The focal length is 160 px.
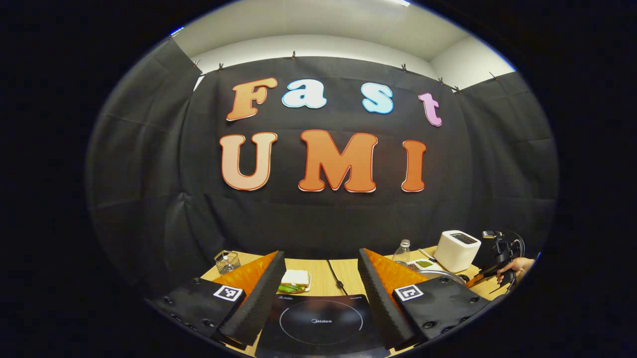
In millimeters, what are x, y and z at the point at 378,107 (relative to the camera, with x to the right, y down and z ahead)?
(305, -413, 685)

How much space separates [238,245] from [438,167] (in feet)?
3.90

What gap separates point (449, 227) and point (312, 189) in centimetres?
84.2

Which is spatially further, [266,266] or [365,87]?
[365,87]

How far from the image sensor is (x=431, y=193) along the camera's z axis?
0.69 metres

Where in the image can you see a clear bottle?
(400, 251)

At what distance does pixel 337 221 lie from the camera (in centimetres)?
70.7

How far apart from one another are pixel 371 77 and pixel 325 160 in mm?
631

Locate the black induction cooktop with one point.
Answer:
(321,323)

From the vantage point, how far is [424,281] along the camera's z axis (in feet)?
0.21

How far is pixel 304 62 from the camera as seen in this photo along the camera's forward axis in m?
0.70

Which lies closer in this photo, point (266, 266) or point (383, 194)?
point (266, 266)

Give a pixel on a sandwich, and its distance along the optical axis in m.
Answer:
(294, 280), 0.438 m

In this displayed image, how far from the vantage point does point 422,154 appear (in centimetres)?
68.6

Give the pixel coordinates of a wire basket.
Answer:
(226, 260)

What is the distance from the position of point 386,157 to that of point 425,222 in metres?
0.46

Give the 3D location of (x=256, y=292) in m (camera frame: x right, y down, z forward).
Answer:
(-0.037, 0.077, 0.067)

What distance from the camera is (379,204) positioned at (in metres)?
0.70

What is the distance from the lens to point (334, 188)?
695 mm

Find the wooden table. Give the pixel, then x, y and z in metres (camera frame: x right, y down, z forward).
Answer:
[348,271], at (0.127, 0.434, 0.552)

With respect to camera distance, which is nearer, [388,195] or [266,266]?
[266,266]

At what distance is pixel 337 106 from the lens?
2.255ft

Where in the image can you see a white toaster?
(460, 250)
